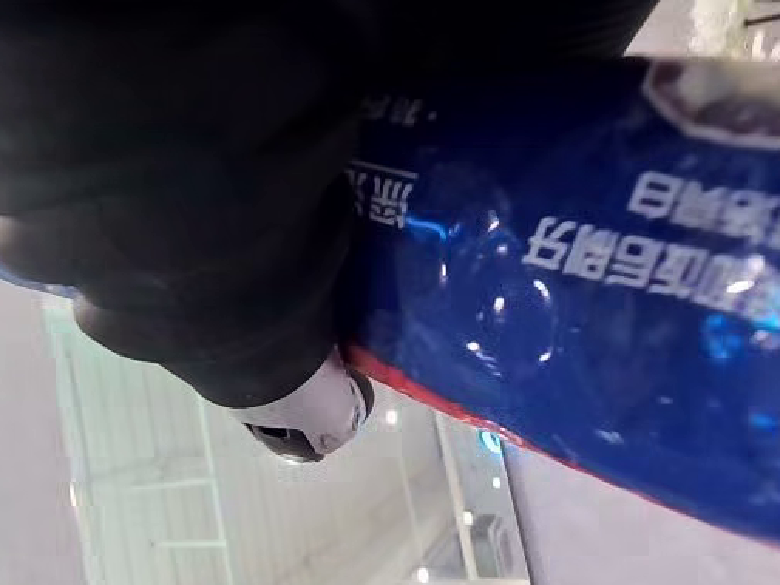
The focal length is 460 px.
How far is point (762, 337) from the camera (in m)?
0.048
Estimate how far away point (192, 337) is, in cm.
6.2
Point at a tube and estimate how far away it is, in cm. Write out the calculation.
Location: (598, 301)
Edges: (591, 62), (591, 473)
Size in pixels = 473 - 62 = 411 px
Physical size ≈ 5.6 cm
Depth = focal length · physical size / size in pixels = 460 · 5.6 / 411 = 6.3 cm
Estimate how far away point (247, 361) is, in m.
0.067
